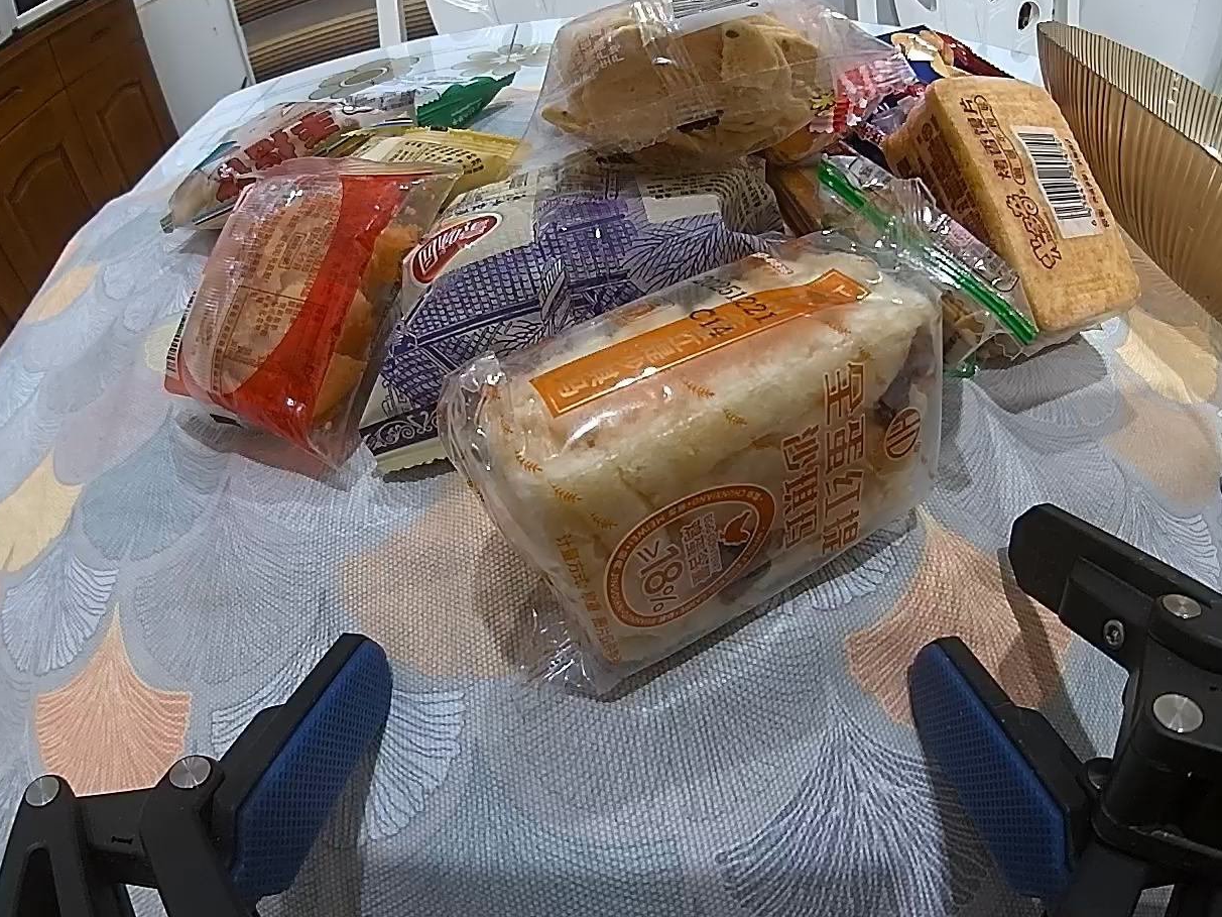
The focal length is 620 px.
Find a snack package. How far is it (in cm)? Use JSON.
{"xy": [677, 458], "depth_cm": 8.4}
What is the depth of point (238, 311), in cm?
12.4
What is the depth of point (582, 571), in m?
0.09
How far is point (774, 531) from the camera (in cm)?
9.8
